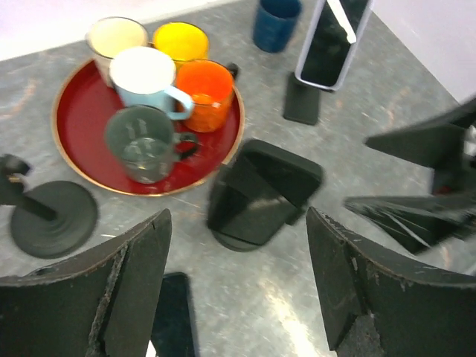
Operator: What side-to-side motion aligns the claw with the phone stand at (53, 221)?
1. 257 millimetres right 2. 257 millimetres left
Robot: 2. 257 millimetres left
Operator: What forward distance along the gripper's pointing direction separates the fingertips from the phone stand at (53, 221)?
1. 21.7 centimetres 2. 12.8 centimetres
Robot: 2. 12.8 centimetres
